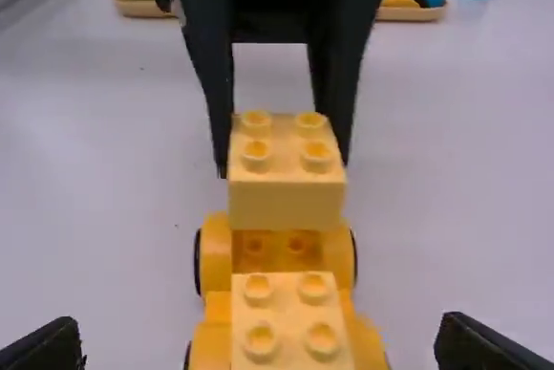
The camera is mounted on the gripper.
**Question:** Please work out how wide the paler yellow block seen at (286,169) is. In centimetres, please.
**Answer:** Around 3.2 centimetres

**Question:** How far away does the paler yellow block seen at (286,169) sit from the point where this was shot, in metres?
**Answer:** Around 0.104 metres

